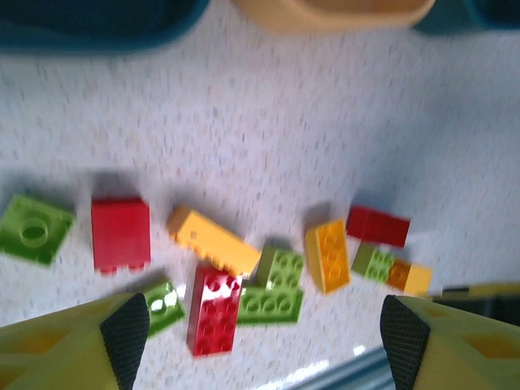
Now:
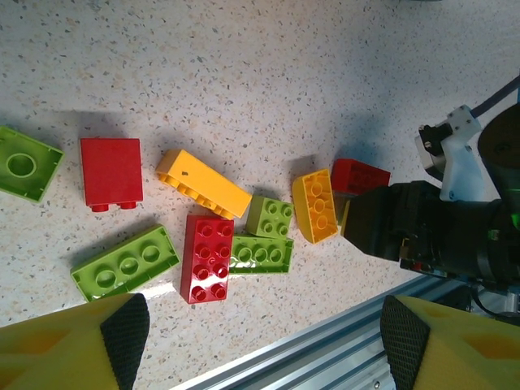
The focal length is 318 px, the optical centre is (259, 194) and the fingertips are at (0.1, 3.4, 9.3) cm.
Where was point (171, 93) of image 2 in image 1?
[184, 146]
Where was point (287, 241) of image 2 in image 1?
[297, 290]
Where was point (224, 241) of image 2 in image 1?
[232, 296]
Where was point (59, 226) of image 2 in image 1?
[70, 281]
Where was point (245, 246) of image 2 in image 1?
[254, 297]
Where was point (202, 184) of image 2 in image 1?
[211, 243]
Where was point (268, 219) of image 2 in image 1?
[278, 272]
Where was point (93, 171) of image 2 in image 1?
[103, 235]
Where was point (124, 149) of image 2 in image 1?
[134, 213]
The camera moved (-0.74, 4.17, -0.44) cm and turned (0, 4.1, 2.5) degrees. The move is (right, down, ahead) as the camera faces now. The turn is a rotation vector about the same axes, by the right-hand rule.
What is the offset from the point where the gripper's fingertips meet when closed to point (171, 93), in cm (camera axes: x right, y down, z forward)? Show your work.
Same point in image 1: (184, 146)
Lens distortion: small
Without the rotation = (184, 146) rotated by (0, -4.1, -2.5) degrees = (157, 149)
Parallax in y = 149 − 93 = 56 px
Pixels from centre = 149 − 194 = -45 px
Depth = (focal length × move down − pixels from centre × move ahead) / parallax = (318 × 4.17 − (-45) × (-0.44)) / 56 = (1326.06 − 19.8) / 56 = 1306.26 / 56 = 23.3 cm
Right of the camera = (x − centre x) × depth / focal length = (171 − 259) × 23.3 / 318 = -6.4 cm
Down from the camera = (y − centre y) × depth / focal length = (93 − 194) × 23.3 / 318 = -7.4 cm
From the fingertips = (right, down, depth) − fingertips = (-6.4, -7.4, 23.3) − (0.1, 3.4, 9.3) = (-6.5, -10.8, 14.0) cm
Between the fingers? no
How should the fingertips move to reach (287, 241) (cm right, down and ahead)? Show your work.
Same point in image 1: (297, 290)
Lens distortion: small
Without the rotation = (297, 290) rotated by (0, -4.1, -2.5) degrees = (278, 288)
Parallax in y = 288 − 241 = 47 px
Pixels from centre = 288 − 194 = 94 px
Depth = (focal length × move down − pixels from centre × move ahead) / parallax = (318 × 4.17 − 94 × (-0.44)) / 47 = (1326.06 − (-41.36)) / 47 = 1367.42 / 47 = 29.1 cm
Right of the camera = (x − centre x) × depth / focal length = (287 − 259) × 29.1 / 318 = 2.6 cm
Down from the camera = (y − centre y) × depth / focal length = (241 − 194) × 29.1 / 318 = 4.3 cm
From the fingertips = (right, down, depth) − fingertips = (2.6, 4.3, 29.1) − (0.1, 3.4, 9.3) = (2.5, 0.9, 19.8) cm
Between the fingers? no
